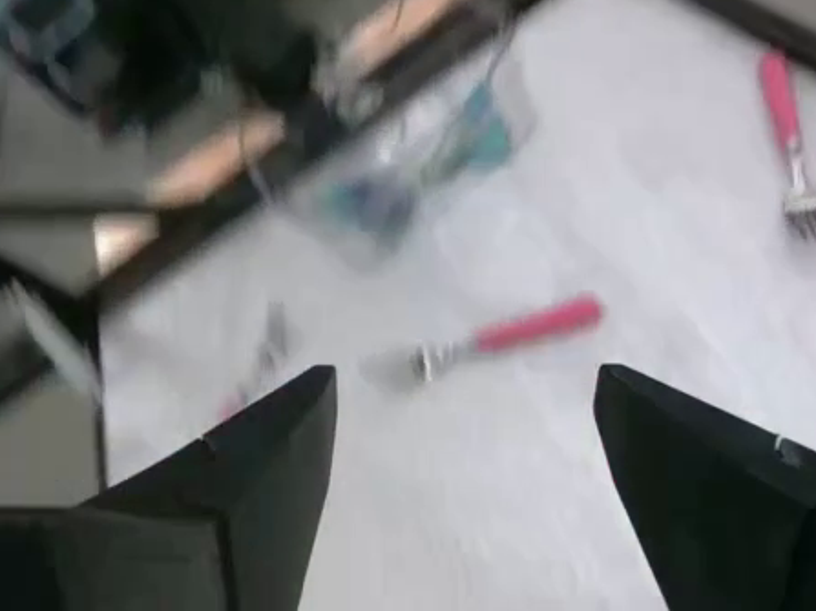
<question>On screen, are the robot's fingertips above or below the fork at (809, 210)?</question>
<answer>The robot's fingertips appear below the fork at (809, 210) in the photo.</answer>
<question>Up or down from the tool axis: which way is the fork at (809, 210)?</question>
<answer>To aim directly at the fork at (809, 210), the end effector must shift, in its own frame, down.</answer>
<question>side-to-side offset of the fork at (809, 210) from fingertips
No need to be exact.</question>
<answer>Looks like 264 mm to the right.</answer>
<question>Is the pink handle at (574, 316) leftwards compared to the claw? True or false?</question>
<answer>false</answer>
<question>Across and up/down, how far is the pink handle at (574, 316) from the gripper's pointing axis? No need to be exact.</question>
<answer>Move the gripper 113 mm to the right and 119 mm down.</answer>
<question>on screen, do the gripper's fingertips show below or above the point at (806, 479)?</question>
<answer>In the image, the gripper's fingertips are above the point at (806, 479).</answer>
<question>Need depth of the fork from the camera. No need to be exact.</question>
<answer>The depth is 399 mm.</answer>
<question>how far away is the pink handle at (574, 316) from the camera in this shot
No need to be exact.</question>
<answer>Close to 438 mm.</answer>
